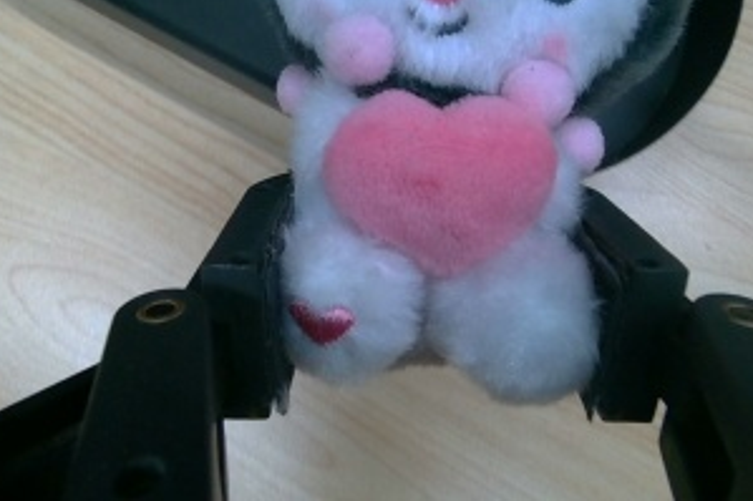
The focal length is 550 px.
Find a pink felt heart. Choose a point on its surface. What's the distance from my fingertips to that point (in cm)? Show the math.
Where the fingertips would meet: pixel (417, 230), depth ≈ 11.2 cm
Pink felt heart: pixel (436, 172), depth ≈ 6.1 cm
Forward = object depth - fingertip depth = 6.1 - 11.2 = -5.1 cm
Right of the fingertips ≈ -0.2 cm
Down from the fingertips ≈ -0.9 cm
Distance = √(forward² + right² + down²) = √((-5.1)² + (-0.2)² + (-0.9)²) = 5.2 cm
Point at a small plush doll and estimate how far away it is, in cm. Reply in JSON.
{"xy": [477, 8], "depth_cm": 6.5}
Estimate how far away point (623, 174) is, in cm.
19.5
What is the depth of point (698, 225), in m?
0.193
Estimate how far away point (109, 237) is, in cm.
18.7
